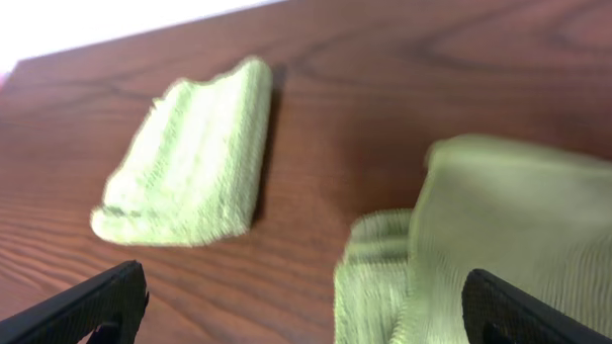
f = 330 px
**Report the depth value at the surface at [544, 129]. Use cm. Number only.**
20.8

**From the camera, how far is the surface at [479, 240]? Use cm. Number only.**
17.9

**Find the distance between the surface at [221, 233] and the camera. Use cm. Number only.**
23.7

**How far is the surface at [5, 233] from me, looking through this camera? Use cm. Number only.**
38.2

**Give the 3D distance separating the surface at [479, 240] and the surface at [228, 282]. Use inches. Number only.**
6.8

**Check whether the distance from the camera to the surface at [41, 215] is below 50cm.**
yes

